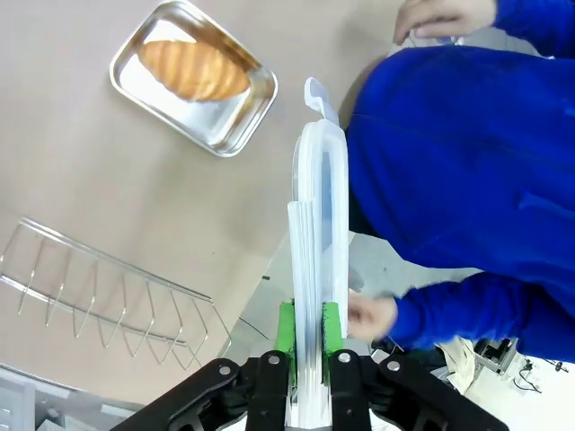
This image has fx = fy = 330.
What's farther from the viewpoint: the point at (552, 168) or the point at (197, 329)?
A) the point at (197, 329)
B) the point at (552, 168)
A)
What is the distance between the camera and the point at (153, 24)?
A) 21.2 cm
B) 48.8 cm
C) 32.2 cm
C)
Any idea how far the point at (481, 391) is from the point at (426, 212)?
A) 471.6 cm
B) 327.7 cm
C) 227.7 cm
A)
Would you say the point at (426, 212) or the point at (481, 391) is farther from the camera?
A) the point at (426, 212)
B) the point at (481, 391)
B)
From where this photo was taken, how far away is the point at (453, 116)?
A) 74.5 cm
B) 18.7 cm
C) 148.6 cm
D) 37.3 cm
D)
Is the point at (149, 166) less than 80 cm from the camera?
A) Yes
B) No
A)
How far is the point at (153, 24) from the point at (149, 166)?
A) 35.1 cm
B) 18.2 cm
B)
